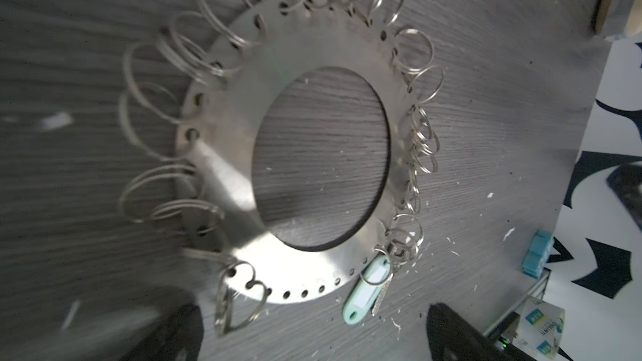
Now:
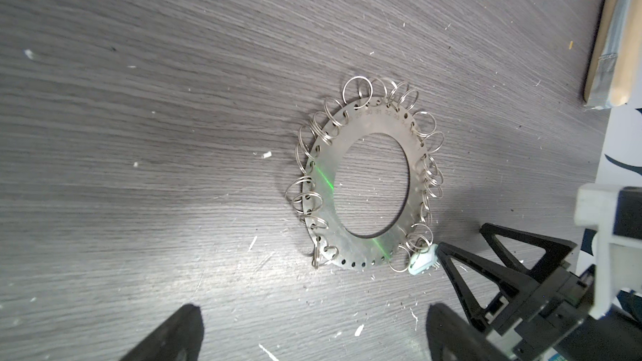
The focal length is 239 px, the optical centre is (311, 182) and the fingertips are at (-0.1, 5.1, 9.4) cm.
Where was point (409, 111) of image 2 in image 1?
[388, 28]
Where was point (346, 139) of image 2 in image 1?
[269, 77]
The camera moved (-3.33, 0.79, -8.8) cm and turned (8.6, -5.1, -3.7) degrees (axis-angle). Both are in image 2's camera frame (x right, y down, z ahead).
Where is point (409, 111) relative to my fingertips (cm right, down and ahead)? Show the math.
Match in image 1: (388, 28)
Lens distortion: small
With the camera's turn undone = (388, 28) rotated by (-8.6, 5.1, 3.7) degrees = (413, 76)
Parallax in y = 76 - 111 = -35 px
Pixels from centre = 76 - 182 = -106 px
Depth = (focal length · move down - pixels from centre · move ahead) / parallax = (239 · 0.79 - (-106) · (-8.8)) / (-35) = (188.81 - 932.8) / (-35) = -743.99 / (-35) = 21.3 cm
Right of the camera ≈ 8.7 cm
Down from the camera ≈ -5.9 cm
Offset = (right, down, depth) - fingertips = (8.7, -5.9, 21.3) - (-0.1, 5.1, 9.4) = (8.8, -11.0, 11.9) cm
Would closing now pinch that exact spot? no
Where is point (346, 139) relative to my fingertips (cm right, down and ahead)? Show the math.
Match in image 1: (269, 77)
Lens distortion: small
With the camera's turn undone = (269, 77) rotated by (-8.6, 5.1, 3.7) degrees = (298, 117)
Parallax in x = 298 - 346 = -48 px
Pixels from centre = 298 - 311 = -13 px
Depth = (focal length · move right - pixels from centre · move ahead) / parallax = (239 · (-3.33) - (-13) · (-8.8)) / (-48) = (-795.87 - 114.4) / (-48) = -910.27 / (-48) = 19.0 cm
Right of the camera ≈ 2.8 cm
Down from the camera ≈ -3.2 cm
Offset = (right, down, depth) - fingertips = (2.8, -3.2, 19.0) - (-0.1, 5.1, 9.4) = (2.9, -8.3, 9.6) cm
Would closing now pinch that exact spot? no
